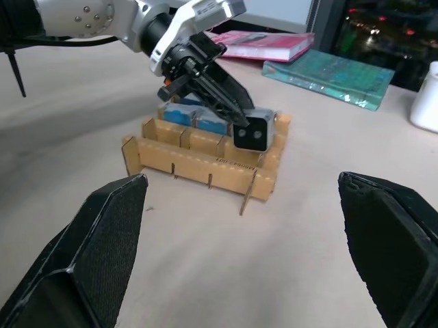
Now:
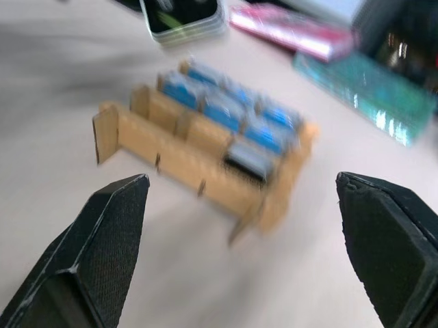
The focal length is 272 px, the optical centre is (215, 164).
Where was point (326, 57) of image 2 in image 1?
[288, 60]
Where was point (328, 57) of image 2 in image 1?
[290, 59]
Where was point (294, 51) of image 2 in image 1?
[262, 61]
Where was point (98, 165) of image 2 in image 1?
hidden
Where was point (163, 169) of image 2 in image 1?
[178, 174]
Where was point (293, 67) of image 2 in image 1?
[263, 74]
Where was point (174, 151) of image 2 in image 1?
[183, 158]
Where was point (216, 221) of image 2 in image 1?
[227, 202]
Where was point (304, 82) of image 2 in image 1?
[276, 85]
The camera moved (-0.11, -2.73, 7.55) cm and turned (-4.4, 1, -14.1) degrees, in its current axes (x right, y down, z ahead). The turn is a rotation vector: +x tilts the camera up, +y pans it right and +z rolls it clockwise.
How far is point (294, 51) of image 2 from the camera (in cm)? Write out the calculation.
Match in image 1: (262, 61)
Lens distortion: small
With the camera's turn undone = (262, 61) rotated by (4.4, -1, 14.1) degrees = (285, 52)
Shift in x = 285 - 294 = -9 px, too small to triangulate
Depth ≈ 57.4 cm
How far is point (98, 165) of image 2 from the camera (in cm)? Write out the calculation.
Match in image 1: hidden, so can't triangulate
Depth ≈ 22.8 cm
